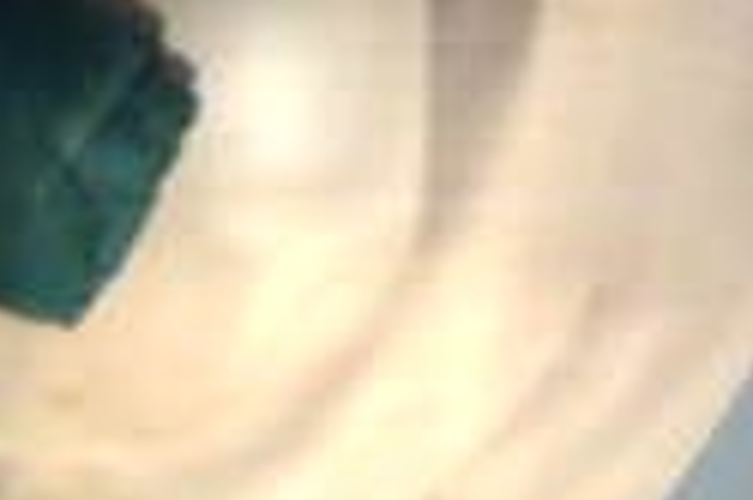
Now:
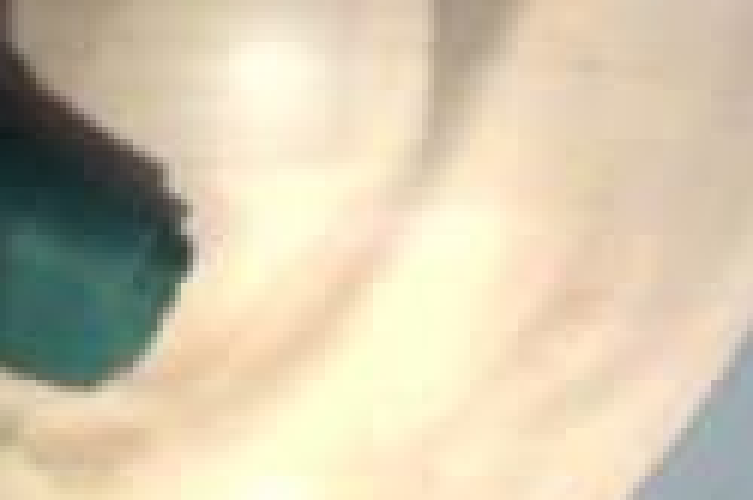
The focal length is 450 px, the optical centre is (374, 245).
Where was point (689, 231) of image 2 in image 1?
[711, 233]
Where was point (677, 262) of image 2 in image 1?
[700, 265]
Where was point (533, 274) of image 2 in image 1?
[551, 287]
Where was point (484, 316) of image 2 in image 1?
[502, 335]
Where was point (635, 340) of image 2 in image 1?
[660, 350]
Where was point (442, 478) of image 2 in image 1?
out of view
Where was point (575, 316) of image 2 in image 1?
[597, 329]
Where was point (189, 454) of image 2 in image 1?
[197, 493]
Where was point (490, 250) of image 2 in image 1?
[505, 264]
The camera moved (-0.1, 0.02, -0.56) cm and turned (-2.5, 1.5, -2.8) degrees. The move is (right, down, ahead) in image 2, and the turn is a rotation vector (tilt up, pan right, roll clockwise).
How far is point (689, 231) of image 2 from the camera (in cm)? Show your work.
In image 1: (711, 233)
Lens distortion: too large to triangulate
Estimated depth ≈ 11.5 cm
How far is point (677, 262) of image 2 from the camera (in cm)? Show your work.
In image 1: (700, 265)
Lens distortion: too large to triangulate
Estimated depth ≈ 12.1 cm
